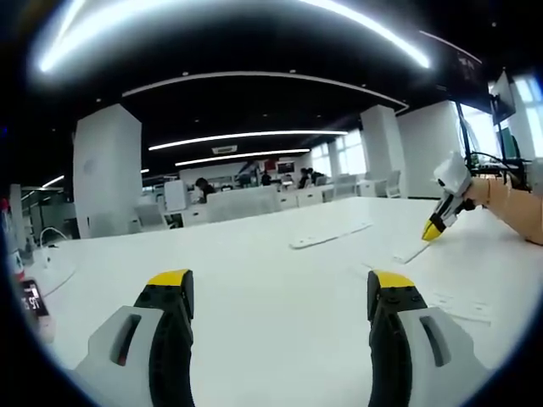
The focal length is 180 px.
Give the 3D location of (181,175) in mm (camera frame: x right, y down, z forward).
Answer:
(-2824, -713, 4659)

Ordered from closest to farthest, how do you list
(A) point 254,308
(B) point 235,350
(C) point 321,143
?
1. (B) point 235,350
2. (A) point 254,308
3. (C) point 321,143

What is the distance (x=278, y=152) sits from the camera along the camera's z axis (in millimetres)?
5151

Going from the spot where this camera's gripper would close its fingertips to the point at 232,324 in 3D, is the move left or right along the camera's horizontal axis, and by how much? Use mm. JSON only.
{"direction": "left", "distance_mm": 68}

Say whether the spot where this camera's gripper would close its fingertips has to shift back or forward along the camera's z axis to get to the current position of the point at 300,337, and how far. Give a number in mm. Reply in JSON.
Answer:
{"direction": "forward", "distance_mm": 58}

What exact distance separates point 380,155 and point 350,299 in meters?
4.516

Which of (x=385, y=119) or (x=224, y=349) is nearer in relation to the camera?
(x=224, y=349)

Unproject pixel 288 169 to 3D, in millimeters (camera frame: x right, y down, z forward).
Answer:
(244, -879, 5002)

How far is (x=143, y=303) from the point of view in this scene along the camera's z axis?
60mm

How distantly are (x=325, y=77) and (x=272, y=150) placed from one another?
2776mm

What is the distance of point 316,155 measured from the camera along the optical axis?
212.31 inches

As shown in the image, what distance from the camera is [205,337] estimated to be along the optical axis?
0.186m

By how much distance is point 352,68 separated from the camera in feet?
7.608

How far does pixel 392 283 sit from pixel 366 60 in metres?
3.377

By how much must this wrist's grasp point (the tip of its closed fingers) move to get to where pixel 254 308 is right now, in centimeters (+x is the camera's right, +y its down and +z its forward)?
(-3.7, 12.6, 13.2)

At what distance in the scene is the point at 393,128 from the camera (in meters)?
3.673

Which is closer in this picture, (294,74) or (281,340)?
(281,340)

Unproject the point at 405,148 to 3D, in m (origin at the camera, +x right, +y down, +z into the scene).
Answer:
(3.578, -1.461, 4.020)

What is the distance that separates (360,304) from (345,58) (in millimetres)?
3205

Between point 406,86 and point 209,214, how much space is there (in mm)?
4351

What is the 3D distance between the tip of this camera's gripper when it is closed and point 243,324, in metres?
0.172

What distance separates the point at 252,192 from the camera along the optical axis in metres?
1.199

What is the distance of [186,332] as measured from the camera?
0.210 ft

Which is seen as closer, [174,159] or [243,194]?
[243,194]

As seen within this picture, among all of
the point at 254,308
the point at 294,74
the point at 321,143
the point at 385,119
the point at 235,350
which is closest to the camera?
the point at 235,350

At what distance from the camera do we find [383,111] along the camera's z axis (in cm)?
362.3

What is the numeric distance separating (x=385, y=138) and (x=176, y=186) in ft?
14.573
